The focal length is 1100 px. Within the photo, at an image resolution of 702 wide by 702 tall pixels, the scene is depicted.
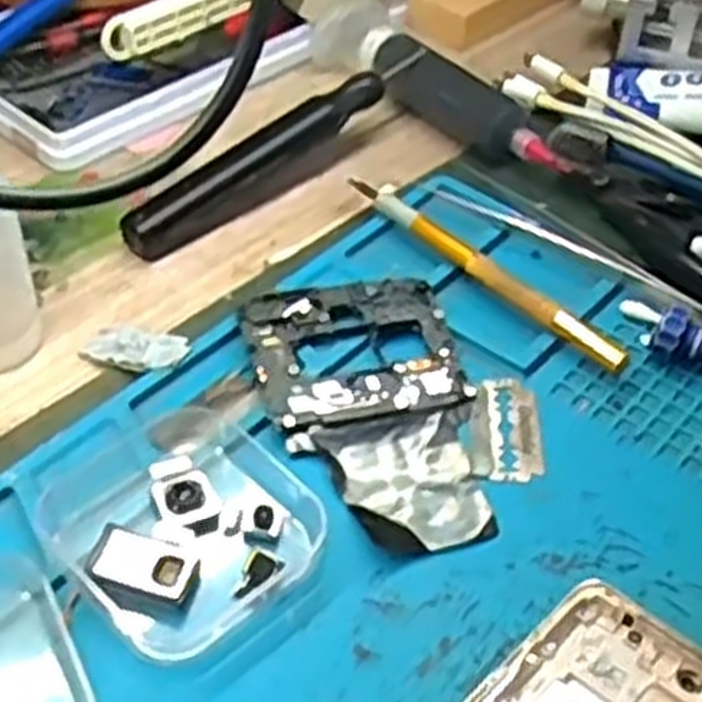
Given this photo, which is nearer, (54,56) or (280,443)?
(280,443)

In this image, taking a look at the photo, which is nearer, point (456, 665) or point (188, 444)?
point (456, 665)

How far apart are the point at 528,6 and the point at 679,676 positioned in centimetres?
35.2

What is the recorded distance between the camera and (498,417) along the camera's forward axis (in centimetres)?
34.2

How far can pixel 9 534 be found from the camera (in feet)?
0.982

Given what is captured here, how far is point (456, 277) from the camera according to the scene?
38.5 centimetres

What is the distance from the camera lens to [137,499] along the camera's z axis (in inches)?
12.00

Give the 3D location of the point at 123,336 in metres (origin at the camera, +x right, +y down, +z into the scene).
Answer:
(-0.075, -0.004, 0.366)

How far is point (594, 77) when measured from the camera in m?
0.490

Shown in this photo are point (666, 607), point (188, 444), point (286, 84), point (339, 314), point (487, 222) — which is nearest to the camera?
point (666, 607)

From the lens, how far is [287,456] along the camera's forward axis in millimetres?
326

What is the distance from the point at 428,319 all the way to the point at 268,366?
58 millimetres

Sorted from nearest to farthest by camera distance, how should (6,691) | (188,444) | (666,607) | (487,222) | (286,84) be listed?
(6,691)
(666,607)
(188,444)
(487,222)
(286,84)

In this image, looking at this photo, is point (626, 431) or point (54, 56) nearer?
point (626, 431)

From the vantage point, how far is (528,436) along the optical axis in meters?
0.335

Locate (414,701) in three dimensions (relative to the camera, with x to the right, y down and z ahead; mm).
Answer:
(16, 88, 271)

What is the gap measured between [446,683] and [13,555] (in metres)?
0.119

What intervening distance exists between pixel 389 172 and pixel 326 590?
0.205 meters

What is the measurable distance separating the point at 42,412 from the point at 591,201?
0.218 metres

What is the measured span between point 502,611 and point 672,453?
0.082 meters

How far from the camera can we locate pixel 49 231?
1.331 ft

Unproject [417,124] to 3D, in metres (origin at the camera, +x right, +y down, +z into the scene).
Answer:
(0.028, -0.094, 0.465)

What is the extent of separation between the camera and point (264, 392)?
34.0 cm
